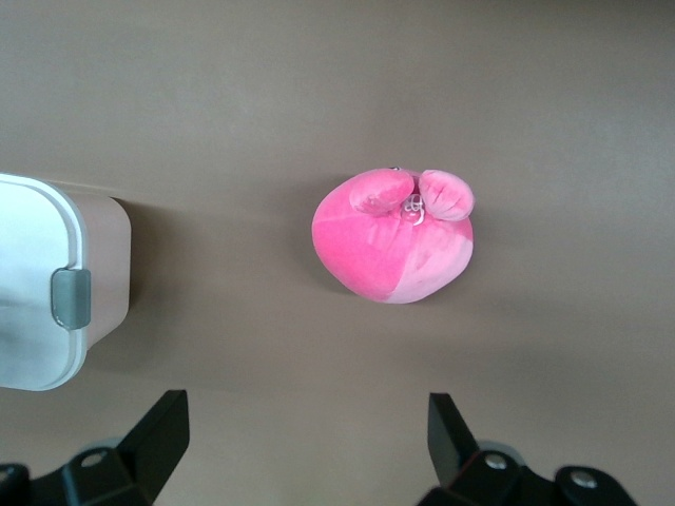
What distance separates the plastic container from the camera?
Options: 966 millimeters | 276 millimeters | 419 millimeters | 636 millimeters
419 millimeters
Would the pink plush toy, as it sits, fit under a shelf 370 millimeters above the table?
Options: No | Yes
Yes
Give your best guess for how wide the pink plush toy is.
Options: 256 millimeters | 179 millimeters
179 millimeters
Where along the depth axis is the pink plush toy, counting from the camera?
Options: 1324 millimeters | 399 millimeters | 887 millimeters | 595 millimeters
399 millimeters
